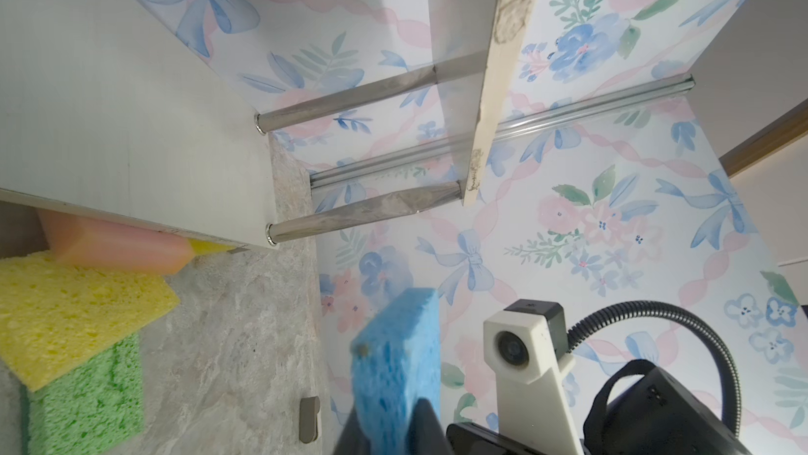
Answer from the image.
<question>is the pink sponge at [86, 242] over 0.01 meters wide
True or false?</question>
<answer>true</answer>
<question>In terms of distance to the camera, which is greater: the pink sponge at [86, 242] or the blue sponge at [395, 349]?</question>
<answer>the pink sponge</answer>
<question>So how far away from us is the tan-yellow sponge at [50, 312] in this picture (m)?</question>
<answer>0.214 meters</answer>
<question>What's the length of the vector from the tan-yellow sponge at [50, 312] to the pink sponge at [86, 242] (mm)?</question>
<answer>46 millimeters</answer>
